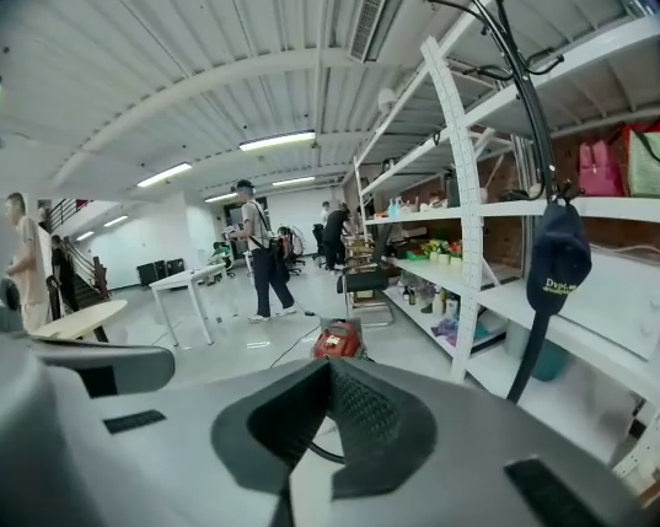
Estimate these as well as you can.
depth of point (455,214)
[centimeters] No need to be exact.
Around 88 cm
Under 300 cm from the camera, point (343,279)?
Yes
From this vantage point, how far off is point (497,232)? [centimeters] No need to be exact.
Around 120 cm
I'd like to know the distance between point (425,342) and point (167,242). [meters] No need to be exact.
Around 6.47 m
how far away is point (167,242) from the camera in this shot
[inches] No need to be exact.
Around 174 in
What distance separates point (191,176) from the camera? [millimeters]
Around 3744 mm
